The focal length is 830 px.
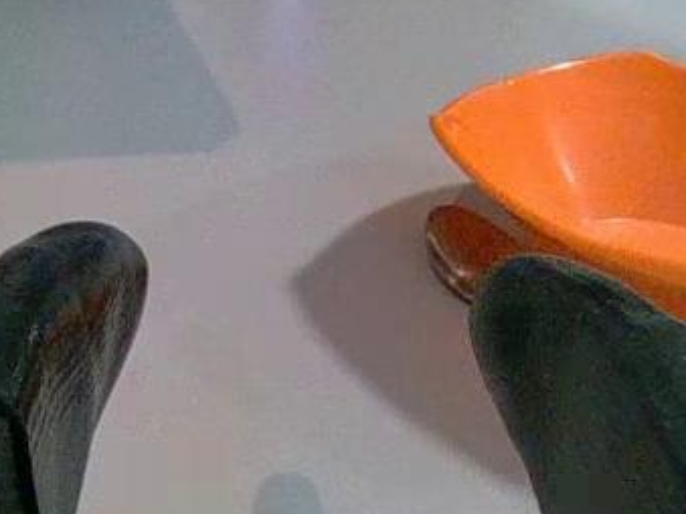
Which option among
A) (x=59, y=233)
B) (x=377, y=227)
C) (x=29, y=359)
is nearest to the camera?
(x=29, y=359)

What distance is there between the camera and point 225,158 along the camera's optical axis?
39.1cm

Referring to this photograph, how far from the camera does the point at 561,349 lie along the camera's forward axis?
0.089 metres

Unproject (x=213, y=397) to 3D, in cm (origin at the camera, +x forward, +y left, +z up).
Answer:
(25.3, 4.0, -4.3)

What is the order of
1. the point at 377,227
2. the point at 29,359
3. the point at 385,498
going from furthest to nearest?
the point at 377,227 > the point at 385,498 > the point at 29,359

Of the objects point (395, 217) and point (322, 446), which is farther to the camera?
point (395, 217)

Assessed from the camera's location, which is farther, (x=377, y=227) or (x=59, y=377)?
(x=377, y=227)

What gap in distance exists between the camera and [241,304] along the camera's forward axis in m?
0.293

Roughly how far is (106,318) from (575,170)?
0.289 metres

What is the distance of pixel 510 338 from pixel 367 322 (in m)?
0.191

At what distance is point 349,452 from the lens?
0.786 feet

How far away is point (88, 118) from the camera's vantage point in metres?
0.420

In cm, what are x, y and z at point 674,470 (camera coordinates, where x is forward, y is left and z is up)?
(6.8, -2.5, -1.6)

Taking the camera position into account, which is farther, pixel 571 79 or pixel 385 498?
pixel 571 79

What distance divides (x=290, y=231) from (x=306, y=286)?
0.038 m

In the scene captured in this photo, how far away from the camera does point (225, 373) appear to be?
262 mm

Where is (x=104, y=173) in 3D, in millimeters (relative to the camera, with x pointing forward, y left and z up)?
(369, 109, 39)

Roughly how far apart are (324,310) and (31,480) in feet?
0.752

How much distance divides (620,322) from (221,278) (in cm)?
23.5

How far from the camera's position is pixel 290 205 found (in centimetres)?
35.5

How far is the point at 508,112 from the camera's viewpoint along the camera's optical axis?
33.5 centimetres

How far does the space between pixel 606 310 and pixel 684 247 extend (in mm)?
280

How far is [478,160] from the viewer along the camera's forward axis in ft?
0.963
